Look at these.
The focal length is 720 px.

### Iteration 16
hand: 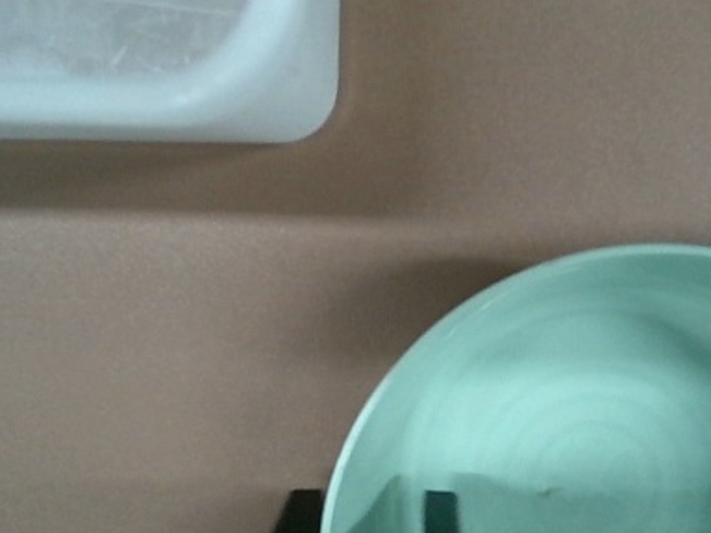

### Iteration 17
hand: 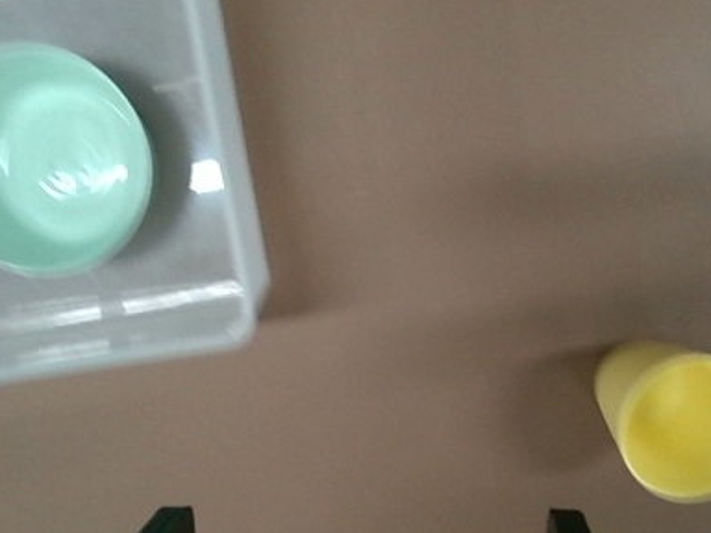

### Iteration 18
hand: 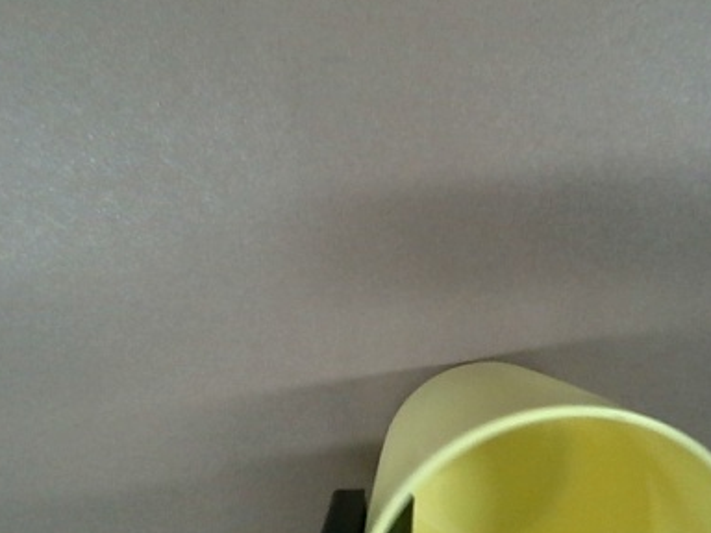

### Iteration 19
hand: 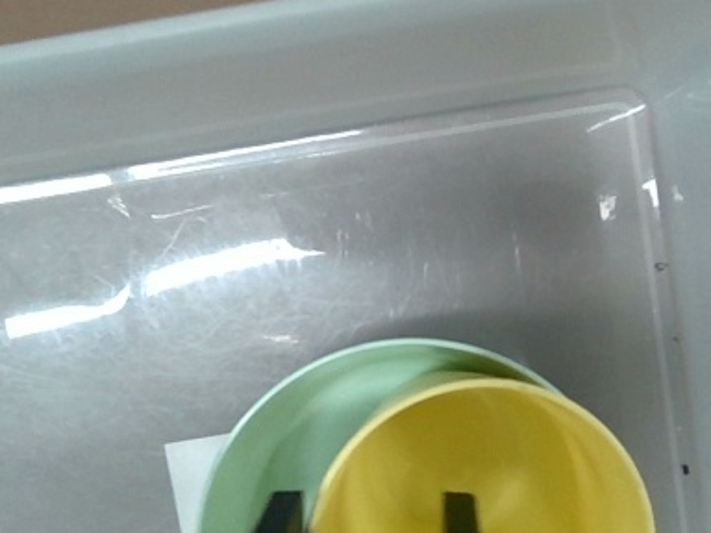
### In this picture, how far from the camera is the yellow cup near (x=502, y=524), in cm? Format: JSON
{"estimate_cm": 21.1}

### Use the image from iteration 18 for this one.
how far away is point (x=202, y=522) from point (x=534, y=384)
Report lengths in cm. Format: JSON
{"estimate_cm": 10.1}

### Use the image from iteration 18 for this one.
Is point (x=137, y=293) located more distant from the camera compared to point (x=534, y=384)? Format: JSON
{"estimate": true}

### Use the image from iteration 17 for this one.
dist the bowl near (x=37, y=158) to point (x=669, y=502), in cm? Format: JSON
{"estimate_cm": 44.3}

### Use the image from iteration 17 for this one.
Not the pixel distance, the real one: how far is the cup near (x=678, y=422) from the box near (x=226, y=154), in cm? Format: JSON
{"estimate_cm": 30.4}

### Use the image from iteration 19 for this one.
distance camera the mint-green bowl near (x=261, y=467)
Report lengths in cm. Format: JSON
{"estimate_cm": 22.2}

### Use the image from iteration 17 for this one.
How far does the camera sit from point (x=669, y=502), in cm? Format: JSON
{"estimate_cm": 44.0}

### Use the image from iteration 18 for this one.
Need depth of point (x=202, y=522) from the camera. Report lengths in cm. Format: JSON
{"estimate_cm": 20.0}

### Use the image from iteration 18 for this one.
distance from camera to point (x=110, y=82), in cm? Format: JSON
{"estimate_cm": 19.0}

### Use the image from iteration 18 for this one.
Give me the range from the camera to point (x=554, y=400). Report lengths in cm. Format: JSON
{"estimate_cm": 13.8}

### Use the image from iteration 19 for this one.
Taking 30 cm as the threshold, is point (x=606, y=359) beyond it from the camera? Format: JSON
{"estimate": false}

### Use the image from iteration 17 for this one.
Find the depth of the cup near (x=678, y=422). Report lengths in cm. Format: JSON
{"estimate_cm": 41.6}

